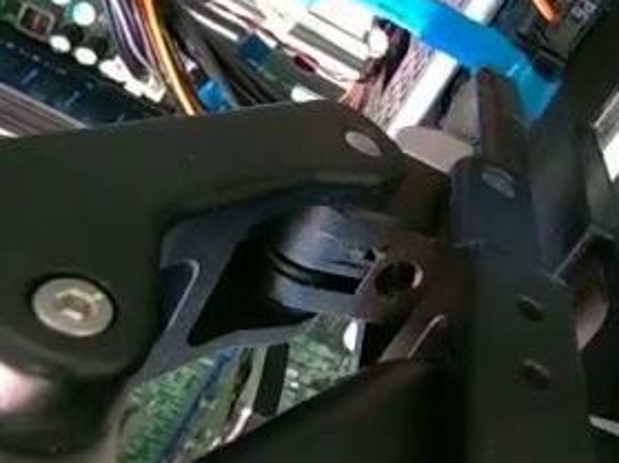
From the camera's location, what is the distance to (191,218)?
0.093 metres

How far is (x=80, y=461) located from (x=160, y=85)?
0.766 ft

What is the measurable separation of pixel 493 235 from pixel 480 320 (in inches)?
0.87

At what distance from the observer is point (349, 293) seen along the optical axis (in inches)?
4.67

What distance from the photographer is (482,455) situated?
0.241ft

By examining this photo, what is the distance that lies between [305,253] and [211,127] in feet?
0.068

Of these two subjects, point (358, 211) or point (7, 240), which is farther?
point (358, 211)

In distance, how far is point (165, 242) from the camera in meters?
0.090

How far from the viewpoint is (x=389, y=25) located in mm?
236

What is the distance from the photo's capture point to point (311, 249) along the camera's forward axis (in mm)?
114

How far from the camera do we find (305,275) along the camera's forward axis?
0.116 meters

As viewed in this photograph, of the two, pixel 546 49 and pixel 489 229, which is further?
pixel 546 49

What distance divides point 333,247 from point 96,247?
0.125 ft

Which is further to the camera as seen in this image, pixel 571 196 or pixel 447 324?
pixel 571 196

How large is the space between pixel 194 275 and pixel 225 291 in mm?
15

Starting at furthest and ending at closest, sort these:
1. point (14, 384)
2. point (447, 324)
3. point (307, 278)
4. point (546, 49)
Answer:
point (546, 49)
point (307, 278)
point (447, 324)
point (14, 384)

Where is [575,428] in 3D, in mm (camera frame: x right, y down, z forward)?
(25, 19, 80)

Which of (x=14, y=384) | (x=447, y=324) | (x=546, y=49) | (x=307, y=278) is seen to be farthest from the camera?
(x=546, y=49)

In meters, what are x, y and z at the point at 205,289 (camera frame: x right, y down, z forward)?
(-0.012, 0.007, 0.105)

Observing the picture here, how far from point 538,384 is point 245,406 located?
24.4cm

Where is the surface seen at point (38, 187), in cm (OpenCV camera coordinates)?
(-2.5, -0.4, 8.7)

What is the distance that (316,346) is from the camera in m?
0.376

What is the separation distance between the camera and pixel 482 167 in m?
0.123
